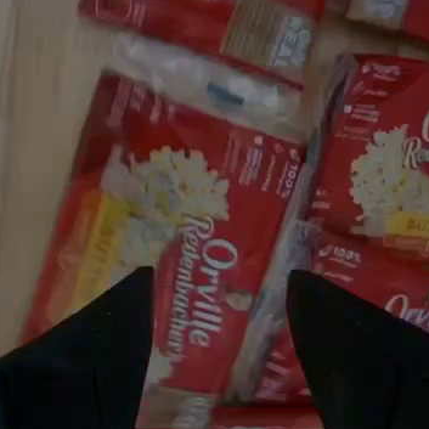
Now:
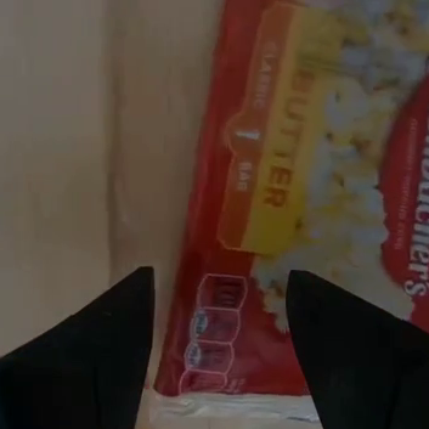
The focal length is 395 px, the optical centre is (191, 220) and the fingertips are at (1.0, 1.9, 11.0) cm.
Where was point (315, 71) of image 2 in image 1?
[115, 227]
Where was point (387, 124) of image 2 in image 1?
[156, 260]
